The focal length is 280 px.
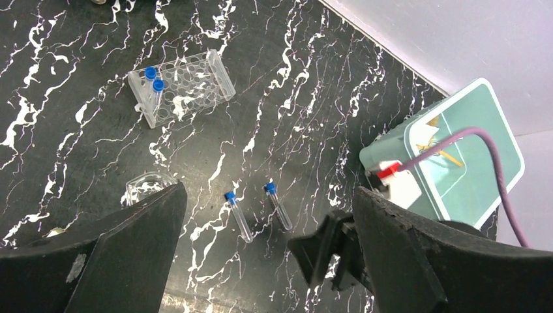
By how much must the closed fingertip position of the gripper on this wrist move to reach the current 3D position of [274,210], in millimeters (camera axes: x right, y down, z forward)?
(7, 68, 324)

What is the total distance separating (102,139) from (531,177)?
1.010 meters

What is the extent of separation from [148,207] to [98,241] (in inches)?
1.30

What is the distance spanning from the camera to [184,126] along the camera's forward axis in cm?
42.9

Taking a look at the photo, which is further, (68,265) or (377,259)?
(377,259)

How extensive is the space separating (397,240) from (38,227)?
407 mm

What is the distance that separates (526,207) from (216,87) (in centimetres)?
84.6

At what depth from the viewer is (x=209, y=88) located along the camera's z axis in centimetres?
45.3

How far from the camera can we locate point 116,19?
407 mm

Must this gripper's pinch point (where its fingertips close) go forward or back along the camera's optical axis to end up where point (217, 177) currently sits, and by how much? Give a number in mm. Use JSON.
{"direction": "forward", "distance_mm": 290}

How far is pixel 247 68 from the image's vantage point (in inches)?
19.28

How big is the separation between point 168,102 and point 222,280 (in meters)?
0.278

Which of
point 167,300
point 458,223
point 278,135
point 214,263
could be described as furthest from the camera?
point 278,135

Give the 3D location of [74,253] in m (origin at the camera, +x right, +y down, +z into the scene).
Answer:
(-0.047, 0.023, 0.067)

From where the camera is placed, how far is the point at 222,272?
1.383 feet

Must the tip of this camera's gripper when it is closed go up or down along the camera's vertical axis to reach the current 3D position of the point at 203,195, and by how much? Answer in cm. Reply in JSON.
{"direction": "down", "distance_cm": 3.7}

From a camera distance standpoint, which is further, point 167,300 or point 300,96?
point 300,96

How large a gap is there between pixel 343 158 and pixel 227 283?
1.008 ft

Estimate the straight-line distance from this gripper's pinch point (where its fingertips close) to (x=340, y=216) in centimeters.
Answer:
17.0

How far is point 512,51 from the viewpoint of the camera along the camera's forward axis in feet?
1.956

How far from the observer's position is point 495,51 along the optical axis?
60.8 cm

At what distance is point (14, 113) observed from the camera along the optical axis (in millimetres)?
341

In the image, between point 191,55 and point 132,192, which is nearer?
point 132,192

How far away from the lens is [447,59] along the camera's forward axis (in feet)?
2.166

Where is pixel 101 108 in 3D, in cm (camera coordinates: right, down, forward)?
(-23.3, -7.0, 38.3)

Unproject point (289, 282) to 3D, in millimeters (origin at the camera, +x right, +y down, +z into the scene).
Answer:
(30, 205, 466)

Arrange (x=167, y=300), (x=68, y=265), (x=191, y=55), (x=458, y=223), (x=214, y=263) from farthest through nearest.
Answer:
1. (x=191, y=55)
2. (x=214, y=263)
3. (x=167, y=300)
4. (x=458, y=223)
5. (x=68, y=265)
